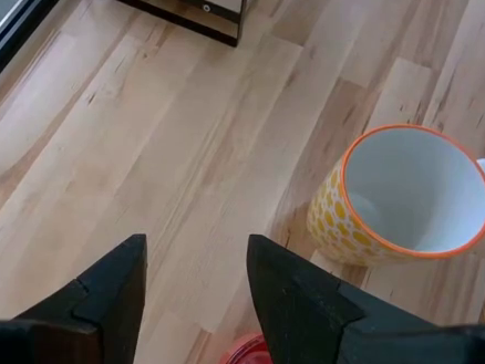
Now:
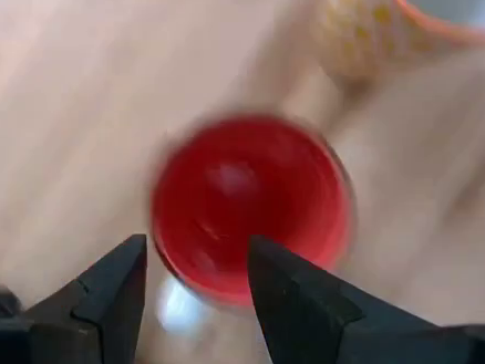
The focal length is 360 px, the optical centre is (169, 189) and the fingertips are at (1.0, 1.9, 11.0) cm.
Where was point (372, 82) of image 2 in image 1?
[365, 266]
